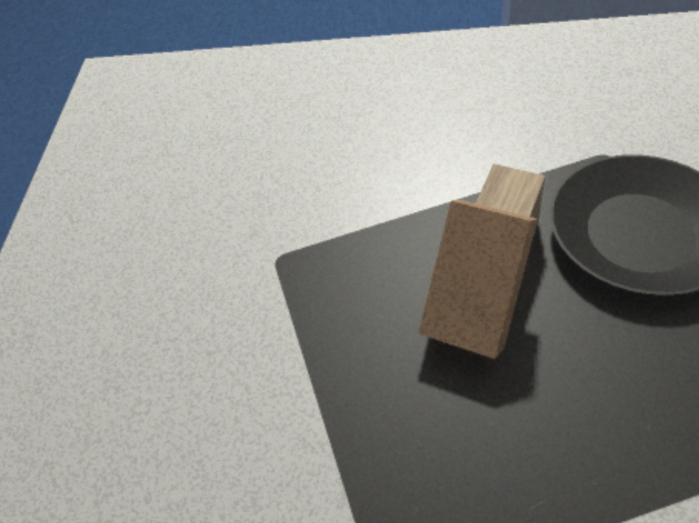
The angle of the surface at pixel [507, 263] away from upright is 47 degrees.
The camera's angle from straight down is 37 degrees.
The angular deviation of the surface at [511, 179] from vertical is 90 degrees.
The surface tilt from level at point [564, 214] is 32 degrees.
